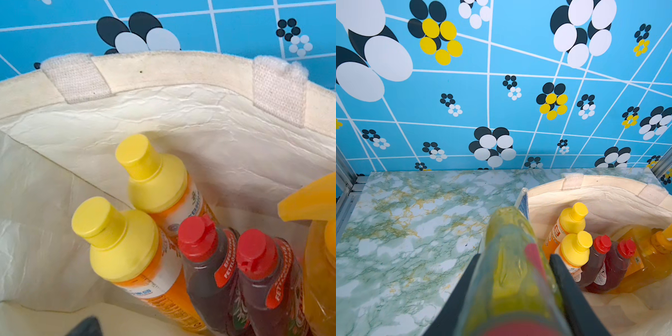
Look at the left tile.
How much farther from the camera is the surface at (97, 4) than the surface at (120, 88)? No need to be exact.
282 mm
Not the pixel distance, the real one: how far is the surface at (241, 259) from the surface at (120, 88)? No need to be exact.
150 mm
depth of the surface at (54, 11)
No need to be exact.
586 mm
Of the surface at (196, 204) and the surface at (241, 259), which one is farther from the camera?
the surface at (196, 204)
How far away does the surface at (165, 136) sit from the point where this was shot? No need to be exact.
305 mm
